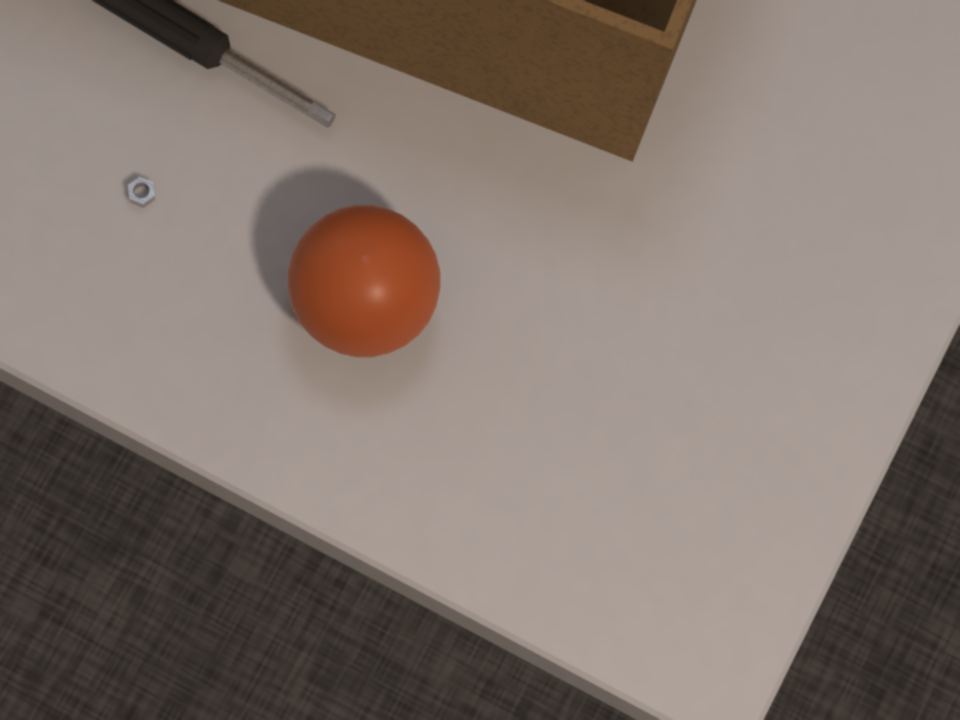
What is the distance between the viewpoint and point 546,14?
928mm

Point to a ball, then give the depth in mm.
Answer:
(364,281), 954 mm

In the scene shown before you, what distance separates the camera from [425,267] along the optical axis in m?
0.967

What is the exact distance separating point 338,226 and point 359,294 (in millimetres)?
28

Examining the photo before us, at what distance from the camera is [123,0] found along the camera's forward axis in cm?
101.8

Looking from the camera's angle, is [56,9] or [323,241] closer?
[323,241]

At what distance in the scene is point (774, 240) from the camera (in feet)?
3.368

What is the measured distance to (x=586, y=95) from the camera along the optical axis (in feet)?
3.231

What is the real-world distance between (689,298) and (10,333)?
259mm

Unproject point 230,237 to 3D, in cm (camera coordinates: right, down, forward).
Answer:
(-9.5, -4.7, 101.4)

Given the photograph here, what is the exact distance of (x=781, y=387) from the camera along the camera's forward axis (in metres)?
1.012

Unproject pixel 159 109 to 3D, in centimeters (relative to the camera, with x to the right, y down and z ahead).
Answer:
(-12.4, -9.7, 102.5)

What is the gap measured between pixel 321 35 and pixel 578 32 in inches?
5.43

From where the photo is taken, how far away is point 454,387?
100.4 cm

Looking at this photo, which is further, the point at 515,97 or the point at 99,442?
the point at 99,442

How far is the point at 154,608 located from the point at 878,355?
95.6cm

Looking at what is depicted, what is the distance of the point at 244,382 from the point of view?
1.000 meters

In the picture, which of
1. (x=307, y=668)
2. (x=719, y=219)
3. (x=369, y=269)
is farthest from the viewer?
(x=307, y=668)
